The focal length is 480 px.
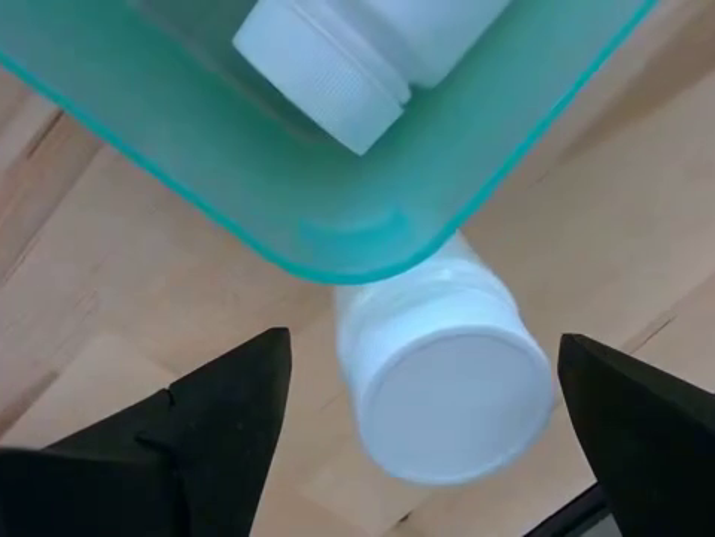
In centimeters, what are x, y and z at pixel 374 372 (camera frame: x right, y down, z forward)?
(0.3, 1.8, 8.2)

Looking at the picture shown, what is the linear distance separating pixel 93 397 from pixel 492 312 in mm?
134

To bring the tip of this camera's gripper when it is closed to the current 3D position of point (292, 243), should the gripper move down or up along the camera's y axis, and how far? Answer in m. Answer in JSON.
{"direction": "up", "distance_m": 0.024}

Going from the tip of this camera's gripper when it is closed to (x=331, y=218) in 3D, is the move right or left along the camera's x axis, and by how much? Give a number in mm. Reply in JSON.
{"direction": "left", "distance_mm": 22}

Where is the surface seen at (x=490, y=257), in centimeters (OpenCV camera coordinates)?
(4.3, -0.4, 15.3)

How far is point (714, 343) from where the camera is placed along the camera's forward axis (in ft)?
0.575

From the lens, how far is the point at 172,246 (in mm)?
142

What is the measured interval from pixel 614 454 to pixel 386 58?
0.276 ft

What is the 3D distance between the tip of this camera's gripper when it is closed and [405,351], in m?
0.030

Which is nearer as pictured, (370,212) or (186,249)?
(370,212)

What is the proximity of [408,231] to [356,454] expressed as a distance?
0.119m

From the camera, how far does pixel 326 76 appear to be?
9.3 centimetres

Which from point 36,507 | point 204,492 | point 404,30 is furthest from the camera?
point 404,30

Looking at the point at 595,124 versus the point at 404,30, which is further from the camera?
the point at 595,124

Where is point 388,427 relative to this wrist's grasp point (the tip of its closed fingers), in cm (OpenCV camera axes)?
(-1.2, 0.8, -2.3)

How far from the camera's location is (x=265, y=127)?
12.6cm

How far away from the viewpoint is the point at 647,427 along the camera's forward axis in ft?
0.239

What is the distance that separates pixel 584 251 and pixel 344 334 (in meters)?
0.098

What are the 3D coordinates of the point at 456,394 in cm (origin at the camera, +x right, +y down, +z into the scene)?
(1.8, 2.2, 8.4)

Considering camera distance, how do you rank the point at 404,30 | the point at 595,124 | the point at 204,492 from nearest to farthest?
the point at 204,492 → the point at 404,30 → the point at 595,124

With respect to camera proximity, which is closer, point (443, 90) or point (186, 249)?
point (443, 90)

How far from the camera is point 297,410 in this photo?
167 mm

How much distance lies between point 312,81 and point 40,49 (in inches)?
1.68

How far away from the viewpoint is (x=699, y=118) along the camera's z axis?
0.465ft

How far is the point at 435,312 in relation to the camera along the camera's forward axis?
8.1cm

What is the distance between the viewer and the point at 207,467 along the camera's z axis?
7.0 cm

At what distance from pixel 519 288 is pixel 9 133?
0.494 feet
